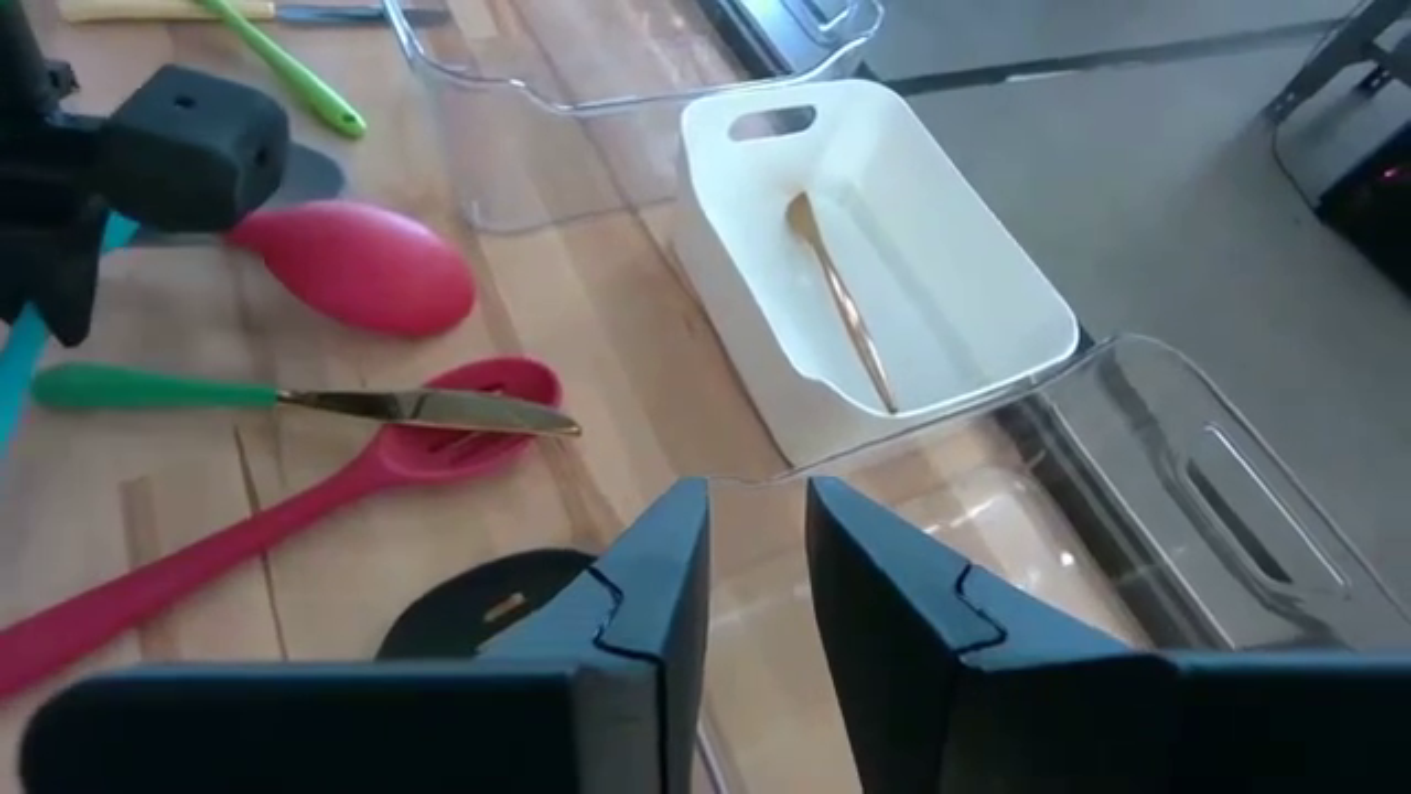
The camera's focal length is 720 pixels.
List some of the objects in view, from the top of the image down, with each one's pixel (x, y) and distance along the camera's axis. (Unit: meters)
- bright green utensil: [311, 89], 0.410 m
- clear plastic bin: [609, 124], 0.400 m
- gold spoon: [801, 219], 0.436 m
- pink spoon: [362, 265], 0.332 m
- white plastic bin: [957, 314], 0.397 m
- clear plastic bin: [1123, 492], 0.362 m
- pink spoon: [51, 640], 0.249 m

